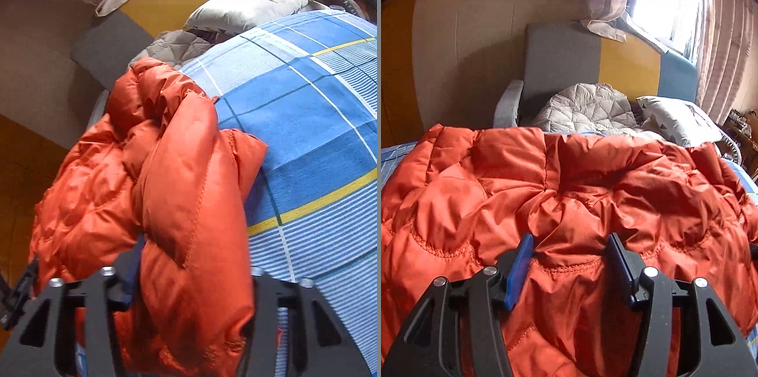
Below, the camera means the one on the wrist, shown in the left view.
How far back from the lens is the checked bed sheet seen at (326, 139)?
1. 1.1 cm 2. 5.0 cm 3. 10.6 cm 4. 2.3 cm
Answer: 3
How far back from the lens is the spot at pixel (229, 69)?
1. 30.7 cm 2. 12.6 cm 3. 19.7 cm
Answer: 3
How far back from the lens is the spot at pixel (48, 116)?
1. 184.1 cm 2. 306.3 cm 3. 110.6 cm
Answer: 3
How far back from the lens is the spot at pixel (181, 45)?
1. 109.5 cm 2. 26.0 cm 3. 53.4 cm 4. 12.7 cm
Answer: 3
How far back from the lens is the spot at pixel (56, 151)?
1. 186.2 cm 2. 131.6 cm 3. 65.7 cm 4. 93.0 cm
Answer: 2
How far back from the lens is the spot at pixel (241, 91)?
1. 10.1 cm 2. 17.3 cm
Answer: 2
